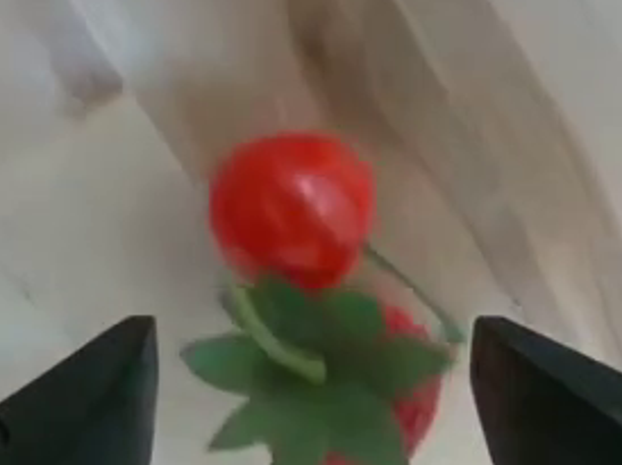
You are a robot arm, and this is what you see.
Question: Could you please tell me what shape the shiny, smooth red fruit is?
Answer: Roughly round, like a ball

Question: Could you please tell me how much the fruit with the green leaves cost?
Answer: Sorry, the photo can't show its price.

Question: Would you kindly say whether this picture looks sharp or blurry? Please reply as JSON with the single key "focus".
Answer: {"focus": "blurry"}

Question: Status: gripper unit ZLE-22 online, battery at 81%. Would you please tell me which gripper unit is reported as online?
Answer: Unit ZLE-22

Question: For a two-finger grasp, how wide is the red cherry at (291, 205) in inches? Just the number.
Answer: 1.0

